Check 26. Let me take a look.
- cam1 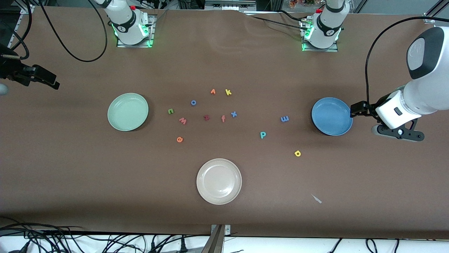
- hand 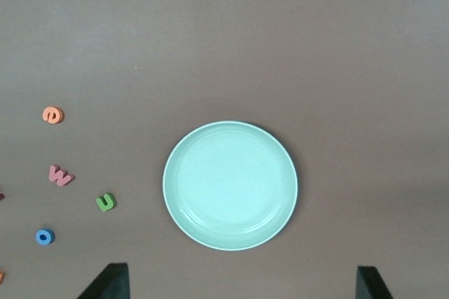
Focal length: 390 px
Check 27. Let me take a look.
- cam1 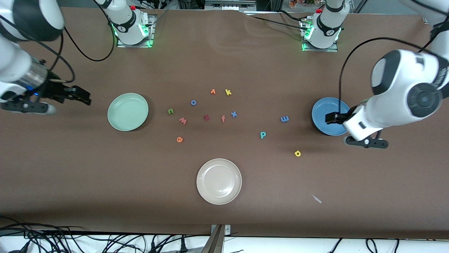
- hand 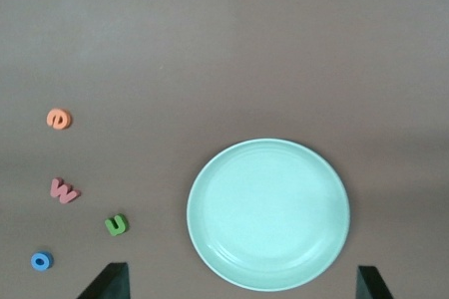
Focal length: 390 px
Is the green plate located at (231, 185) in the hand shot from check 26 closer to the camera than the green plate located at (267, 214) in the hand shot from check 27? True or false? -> False
